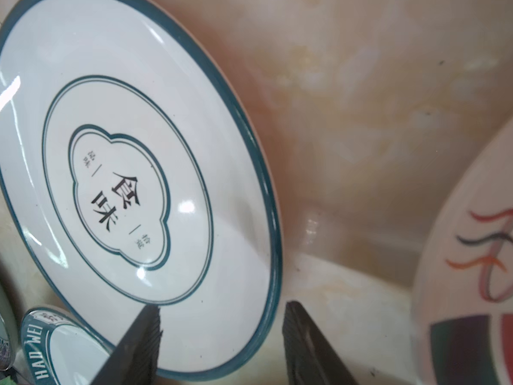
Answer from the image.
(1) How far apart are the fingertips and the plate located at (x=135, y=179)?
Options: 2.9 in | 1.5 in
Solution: 2.9 in
